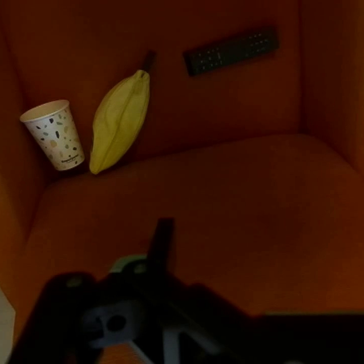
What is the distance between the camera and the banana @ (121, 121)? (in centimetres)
Approximately 69.1 cm.

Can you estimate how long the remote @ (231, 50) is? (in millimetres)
Approximately 182 mm.

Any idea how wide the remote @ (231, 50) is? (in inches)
Approximately 1.8 in.

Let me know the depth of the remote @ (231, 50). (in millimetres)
Approximately 711 mm.

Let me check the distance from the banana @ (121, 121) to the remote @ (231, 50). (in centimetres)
Approximately 25.0 cm.

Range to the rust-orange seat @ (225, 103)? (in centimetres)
Approximately 76.5 cm.

